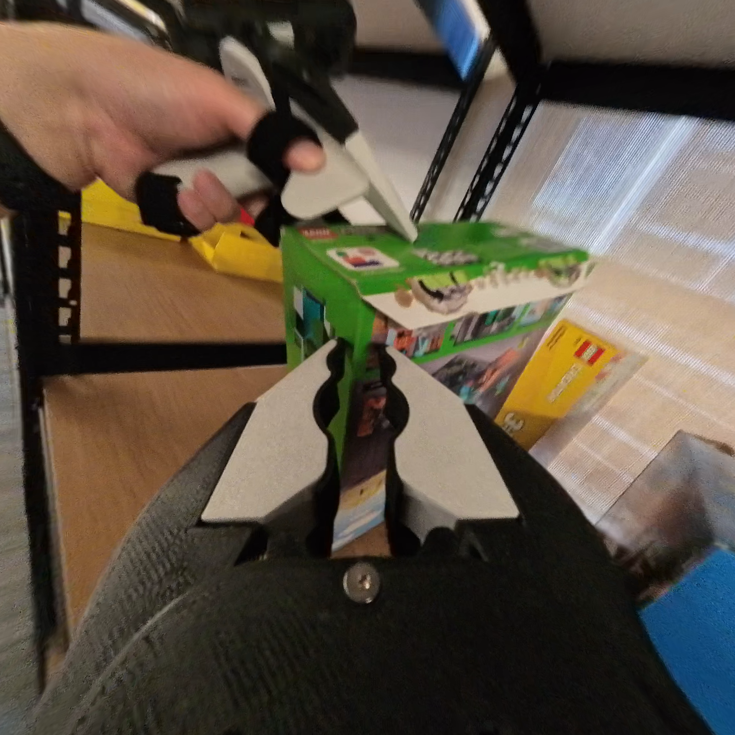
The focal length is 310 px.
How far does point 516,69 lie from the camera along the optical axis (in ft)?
1.60

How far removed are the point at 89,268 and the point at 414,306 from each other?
674mm

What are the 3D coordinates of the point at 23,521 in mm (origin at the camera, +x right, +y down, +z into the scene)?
(-1293, 577, 1158)

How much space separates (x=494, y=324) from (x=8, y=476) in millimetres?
1944

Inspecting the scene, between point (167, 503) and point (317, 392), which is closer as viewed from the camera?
point (167, 503)

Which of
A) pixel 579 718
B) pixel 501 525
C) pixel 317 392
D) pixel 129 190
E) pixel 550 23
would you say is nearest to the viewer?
pixel 579 718

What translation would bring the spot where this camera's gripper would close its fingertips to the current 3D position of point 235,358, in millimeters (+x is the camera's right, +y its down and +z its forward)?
(-239, -3, 410)

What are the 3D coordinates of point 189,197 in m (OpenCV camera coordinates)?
(-0.103, -0.098, 0.179)

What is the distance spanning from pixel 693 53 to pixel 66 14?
26.14 inches

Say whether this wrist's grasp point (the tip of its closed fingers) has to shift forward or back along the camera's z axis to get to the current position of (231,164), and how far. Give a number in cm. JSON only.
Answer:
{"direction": "forward", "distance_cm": 3.2}

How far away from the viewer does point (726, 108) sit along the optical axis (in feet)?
1.27

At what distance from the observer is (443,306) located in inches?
5.85

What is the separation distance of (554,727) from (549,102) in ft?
2.44

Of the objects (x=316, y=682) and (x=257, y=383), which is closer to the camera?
(x=316, y=682)

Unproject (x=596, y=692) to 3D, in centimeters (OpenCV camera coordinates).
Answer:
(2.9, 4.2, 4.0)

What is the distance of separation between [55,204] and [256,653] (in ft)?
0.78

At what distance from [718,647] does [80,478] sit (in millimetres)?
400

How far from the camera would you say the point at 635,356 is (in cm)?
37.1

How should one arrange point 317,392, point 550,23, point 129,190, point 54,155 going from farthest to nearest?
point 550,23 > point 129,190 > point 54,155 > point 317,392

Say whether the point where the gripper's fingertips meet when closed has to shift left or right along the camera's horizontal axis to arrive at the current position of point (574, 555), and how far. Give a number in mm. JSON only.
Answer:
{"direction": "right", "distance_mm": 40}

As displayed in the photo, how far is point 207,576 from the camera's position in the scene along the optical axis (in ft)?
0.18

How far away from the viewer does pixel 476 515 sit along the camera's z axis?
0.210 ft

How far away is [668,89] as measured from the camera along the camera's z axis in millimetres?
418

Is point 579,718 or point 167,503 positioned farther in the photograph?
point 167,503

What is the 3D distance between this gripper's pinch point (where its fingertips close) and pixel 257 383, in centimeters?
34.9

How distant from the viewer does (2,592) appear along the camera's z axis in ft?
3.24

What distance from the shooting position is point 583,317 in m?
0.51
